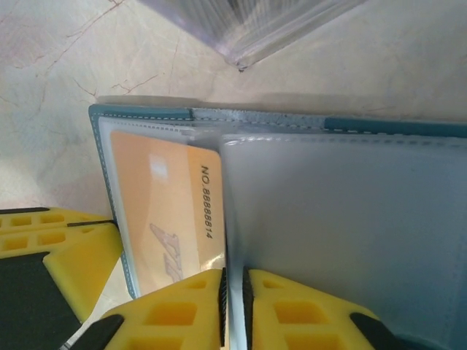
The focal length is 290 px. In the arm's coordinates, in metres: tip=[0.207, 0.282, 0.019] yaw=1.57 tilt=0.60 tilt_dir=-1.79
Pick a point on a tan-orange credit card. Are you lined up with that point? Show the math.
Tan-orange credit card: pixel (169, 180)
Spot straight below the gripper: (235, 283)
Gap right in the picture ≈ -0.027 m
Gap up in the picture ≈ 0.030 m
Picture right, in the arm's axes = (cos(yaw), sin(yaw)) = (cos(1.57), sin(1.57)) = (0.001, 1.000)
Picture up, in the arm's axes = (-sin(yaw), cos(yaw)) = (-1.000, 0.001)
Move = gap right × picture right + gap up × picture up = -0.027 × (0.001, 1.000) + 0.030 × (-1.000, 0.001) = (-0.030, -0.027) m
Target = tip + move = (0.207, 0.282) + (-0.030, -0.027) = (0.177, 0.255) m
Distance to move = √((-0.030)² + (-0.027)²) = 0.040 m
Lined up (within 0.02 m)? 0.040 ≥ 0.02, so no
